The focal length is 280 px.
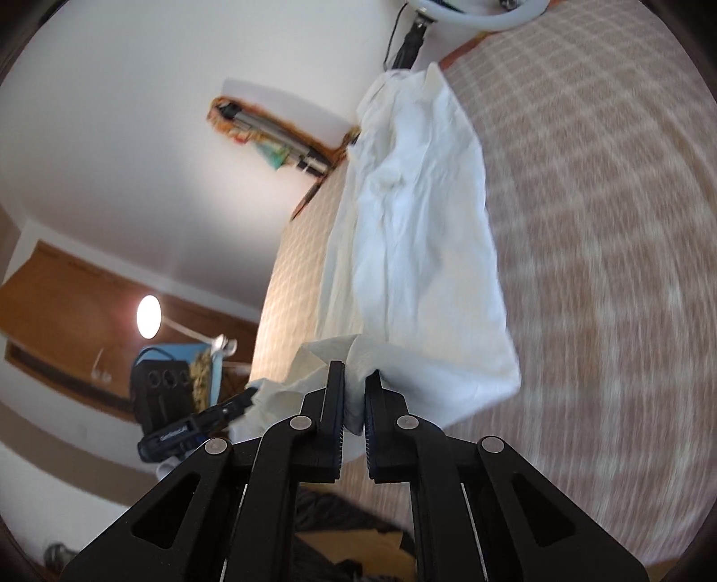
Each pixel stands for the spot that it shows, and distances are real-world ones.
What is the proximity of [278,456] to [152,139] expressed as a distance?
3.012ft

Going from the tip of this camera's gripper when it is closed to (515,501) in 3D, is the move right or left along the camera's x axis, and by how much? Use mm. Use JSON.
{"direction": "right", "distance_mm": 36}

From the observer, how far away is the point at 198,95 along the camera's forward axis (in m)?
0.44

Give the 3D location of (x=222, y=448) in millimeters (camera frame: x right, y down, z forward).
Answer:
(-37, 43, 62)

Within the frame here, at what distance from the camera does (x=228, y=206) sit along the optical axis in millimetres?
844

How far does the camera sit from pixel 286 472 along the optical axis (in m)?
0.06

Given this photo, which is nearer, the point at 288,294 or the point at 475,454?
the point at 475,454

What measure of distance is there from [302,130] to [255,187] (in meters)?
0.28

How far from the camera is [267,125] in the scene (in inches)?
19.47

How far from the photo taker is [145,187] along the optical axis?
74.7 cm

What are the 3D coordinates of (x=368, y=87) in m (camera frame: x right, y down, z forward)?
(0.029, -0.412, 0.424)

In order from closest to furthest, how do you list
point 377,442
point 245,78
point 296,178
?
point 377,442 → point 245,78 → point 296,178

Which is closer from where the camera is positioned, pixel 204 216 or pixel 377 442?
pixel 377 442

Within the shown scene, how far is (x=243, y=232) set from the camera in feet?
3.24

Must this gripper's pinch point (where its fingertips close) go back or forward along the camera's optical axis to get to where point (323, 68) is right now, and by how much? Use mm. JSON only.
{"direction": "forward", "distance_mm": 264}

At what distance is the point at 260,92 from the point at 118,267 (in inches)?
57.44

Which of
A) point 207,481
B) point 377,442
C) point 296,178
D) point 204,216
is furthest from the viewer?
point 204,216

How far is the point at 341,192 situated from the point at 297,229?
0.682ft

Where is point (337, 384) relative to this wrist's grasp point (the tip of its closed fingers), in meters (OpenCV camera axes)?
(-0.007, -0.003, -0.029)

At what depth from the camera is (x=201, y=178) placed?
28.30 inches

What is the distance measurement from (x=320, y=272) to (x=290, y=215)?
544 mm

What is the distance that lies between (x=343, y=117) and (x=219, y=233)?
73.8 cm

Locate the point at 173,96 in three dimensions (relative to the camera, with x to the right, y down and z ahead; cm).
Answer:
(-44.4, -49.4, 42.9)

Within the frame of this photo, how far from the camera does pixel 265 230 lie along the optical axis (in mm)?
963

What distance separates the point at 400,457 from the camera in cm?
6.5

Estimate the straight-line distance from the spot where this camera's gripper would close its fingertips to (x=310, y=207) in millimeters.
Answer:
564

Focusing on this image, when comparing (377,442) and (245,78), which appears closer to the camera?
(377,442)
